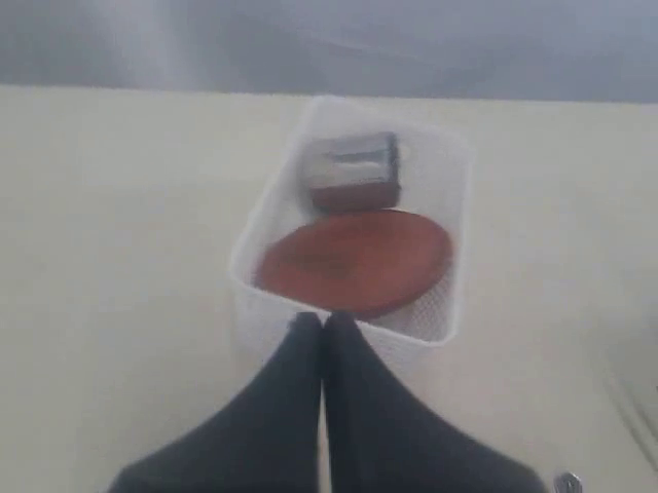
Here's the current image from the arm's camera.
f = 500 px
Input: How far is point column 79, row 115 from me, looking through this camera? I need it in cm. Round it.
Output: 53 centimeters
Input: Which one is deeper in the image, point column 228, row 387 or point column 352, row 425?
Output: Point column 228, row 387
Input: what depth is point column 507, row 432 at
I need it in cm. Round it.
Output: 37 centimeters
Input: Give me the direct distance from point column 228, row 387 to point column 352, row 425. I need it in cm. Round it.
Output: 31 centimeters
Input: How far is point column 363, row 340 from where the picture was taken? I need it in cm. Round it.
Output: 10 centimeters
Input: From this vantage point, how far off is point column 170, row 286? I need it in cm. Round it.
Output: 41 centimeters
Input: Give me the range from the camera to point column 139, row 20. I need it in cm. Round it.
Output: 74 centimeters
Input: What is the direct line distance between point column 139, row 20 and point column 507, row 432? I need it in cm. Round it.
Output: 71 centimeters
